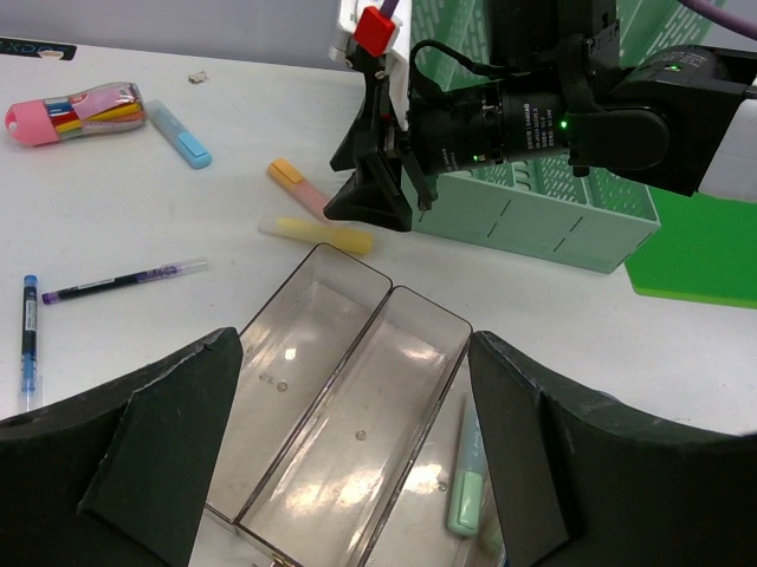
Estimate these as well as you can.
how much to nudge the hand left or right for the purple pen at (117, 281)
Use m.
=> Left 0.226 m.
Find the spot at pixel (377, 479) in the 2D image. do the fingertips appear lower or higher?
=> Higher.
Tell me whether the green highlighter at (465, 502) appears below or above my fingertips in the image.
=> Below.
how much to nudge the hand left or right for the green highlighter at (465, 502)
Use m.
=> Right 0.080 m.
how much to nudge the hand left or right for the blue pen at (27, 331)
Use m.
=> Left 0.277 m.
